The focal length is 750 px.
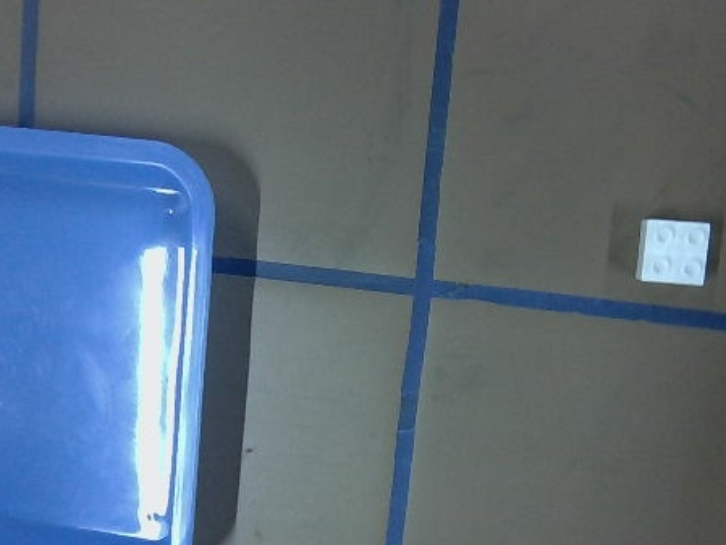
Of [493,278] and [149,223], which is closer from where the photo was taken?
[493,278]

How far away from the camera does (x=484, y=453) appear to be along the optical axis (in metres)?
0.42

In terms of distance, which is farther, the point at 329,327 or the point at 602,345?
the point at 329,327

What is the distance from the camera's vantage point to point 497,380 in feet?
1.38

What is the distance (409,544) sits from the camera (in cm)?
43.8

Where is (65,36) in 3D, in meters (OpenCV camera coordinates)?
(-0.170, -0.135, 0.453)

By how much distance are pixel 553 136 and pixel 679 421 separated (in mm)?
172

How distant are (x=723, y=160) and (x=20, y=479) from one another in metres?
0.46

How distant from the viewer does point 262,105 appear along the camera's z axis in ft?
1.42

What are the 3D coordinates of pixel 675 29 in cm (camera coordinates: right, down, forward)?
(16.3, -12.7, 38.9)

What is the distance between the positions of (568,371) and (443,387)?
0.07m

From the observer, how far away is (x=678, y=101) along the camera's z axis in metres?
0.39

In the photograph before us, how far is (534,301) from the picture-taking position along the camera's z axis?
41.3cm

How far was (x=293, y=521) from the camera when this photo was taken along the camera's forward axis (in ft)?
1.48

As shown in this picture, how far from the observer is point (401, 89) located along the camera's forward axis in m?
0.42

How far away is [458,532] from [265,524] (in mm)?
117

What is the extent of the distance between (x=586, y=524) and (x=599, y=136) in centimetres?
21.8

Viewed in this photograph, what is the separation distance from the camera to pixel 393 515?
438mm

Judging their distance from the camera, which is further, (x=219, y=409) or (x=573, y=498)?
(x=219, y=409)

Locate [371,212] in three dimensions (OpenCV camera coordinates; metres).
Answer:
(0.005, -0.034, 0.427)

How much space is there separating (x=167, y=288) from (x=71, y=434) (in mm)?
112
